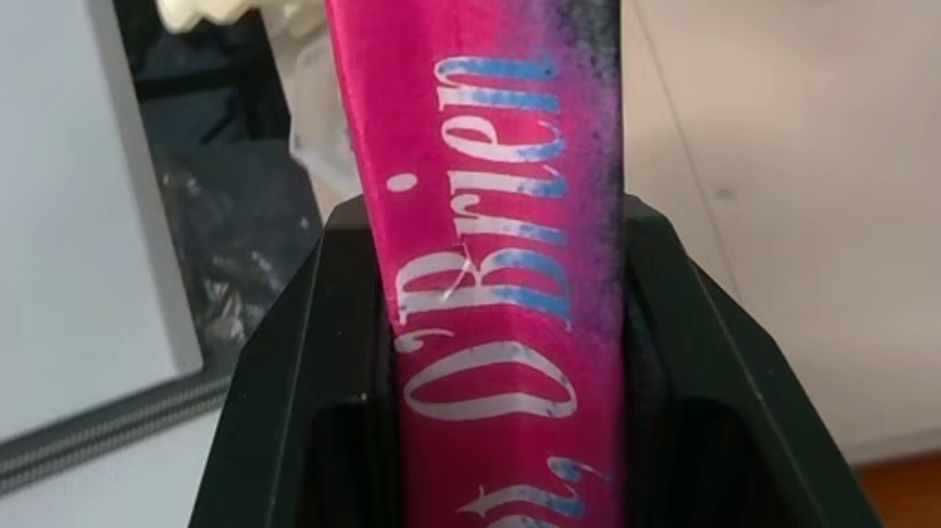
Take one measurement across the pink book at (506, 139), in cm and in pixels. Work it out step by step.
Physical span ~ 2.3 cm
Endpoints: (352, 143), (621, 137)
Span in the image = sqrt((621 - 352)**2 + (143 - 137)**2) = 269 px
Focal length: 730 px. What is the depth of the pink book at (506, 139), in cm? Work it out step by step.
Depth = focal length * physical span / span in the image = 730 * 2.3 / 269 = 6.2 cm
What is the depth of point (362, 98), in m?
0.06
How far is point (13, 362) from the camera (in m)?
0.63
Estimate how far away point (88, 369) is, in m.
0.67
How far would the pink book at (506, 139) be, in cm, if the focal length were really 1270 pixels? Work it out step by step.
Depth = focal length * physical span / span in the image = 1270 * 2.3 / 269 = 10.9 cm
